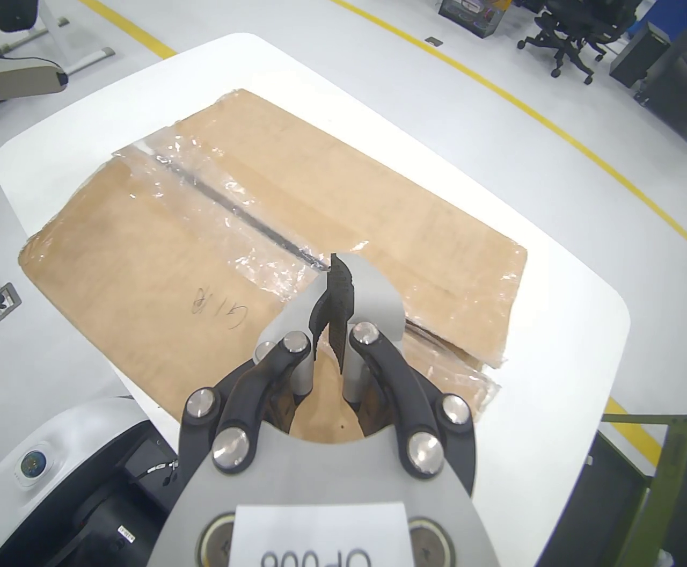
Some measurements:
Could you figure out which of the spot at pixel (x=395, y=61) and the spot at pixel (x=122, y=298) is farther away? the spot at pixel (x=395, y=61)
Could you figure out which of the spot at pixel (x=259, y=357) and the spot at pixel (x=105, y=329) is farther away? the spot at pixel (x=105, y=329)
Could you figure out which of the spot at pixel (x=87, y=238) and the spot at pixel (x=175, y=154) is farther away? the spot at pixel (x=175, y=154)
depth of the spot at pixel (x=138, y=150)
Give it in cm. 19.7 centimeters
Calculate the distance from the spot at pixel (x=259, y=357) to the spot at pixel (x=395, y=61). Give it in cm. 216.7 centimeters
